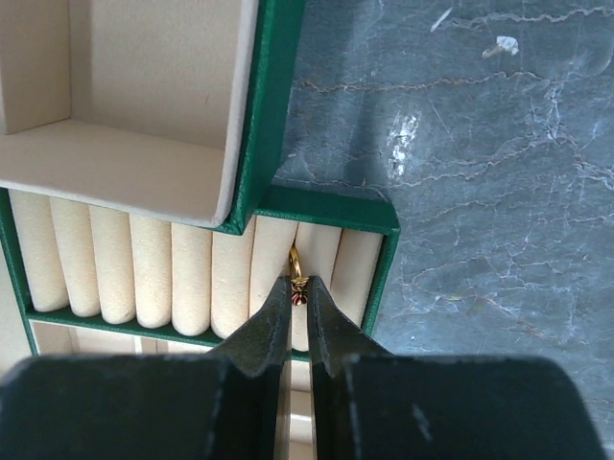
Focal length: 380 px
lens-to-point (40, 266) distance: 0.155 m
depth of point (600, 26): 0.117 m
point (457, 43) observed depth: 0.123 m
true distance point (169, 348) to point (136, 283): 0.047 m
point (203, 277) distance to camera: 0.156 m
